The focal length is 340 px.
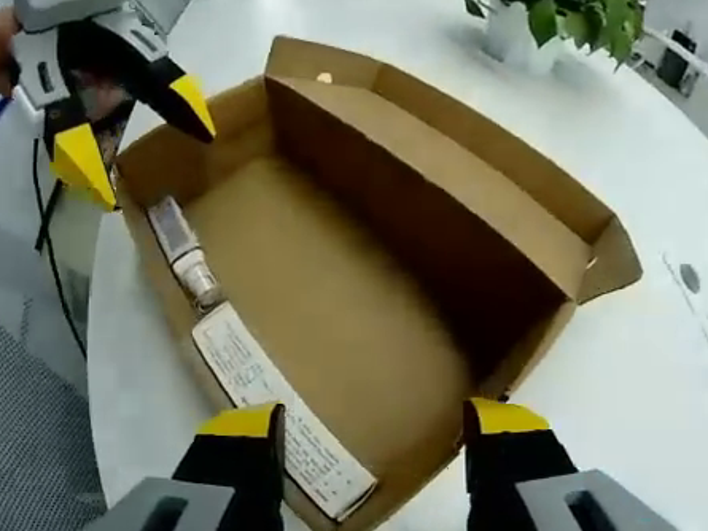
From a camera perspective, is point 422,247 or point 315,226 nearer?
point 422,247

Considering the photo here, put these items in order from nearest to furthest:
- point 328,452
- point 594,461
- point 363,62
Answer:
point 328,452 → point 594,461 → point 363,62

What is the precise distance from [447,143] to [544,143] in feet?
0.510

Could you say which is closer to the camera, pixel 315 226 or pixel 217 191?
pixel 315 226

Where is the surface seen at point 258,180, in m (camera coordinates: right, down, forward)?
(-0.091, -0.080, 0.302)

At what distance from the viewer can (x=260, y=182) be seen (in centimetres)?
30.1

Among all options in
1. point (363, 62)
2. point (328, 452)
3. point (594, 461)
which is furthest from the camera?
point (363, 62)

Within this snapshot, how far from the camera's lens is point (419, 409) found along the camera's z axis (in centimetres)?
19.5

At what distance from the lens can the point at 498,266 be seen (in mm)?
170

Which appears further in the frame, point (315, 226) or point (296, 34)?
point (296, 34)

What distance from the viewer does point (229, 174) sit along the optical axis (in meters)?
0.303

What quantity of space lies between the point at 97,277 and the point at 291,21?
64.8 centimetres

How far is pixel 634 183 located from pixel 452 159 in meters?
0.290

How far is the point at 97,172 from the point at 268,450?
0.462ft

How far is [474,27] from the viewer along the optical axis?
569mm

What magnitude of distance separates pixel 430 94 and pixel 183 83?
9.76 inches

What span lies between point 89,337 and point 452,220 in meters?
0.305

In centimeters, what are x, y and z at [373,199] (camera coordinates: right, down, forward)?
(1.4, -4.8, 23.9)

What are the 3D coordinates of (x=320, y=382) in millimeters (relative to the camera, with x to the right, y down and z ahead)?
(-22, 75, 206)

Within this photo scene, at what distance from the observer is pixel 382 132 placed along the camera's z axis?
220 mm

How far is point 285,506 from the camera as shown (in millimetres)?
165

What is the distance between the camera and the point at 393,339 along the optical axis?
0.725ft

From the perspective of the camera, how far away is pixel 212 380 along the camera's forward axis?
14.5cm
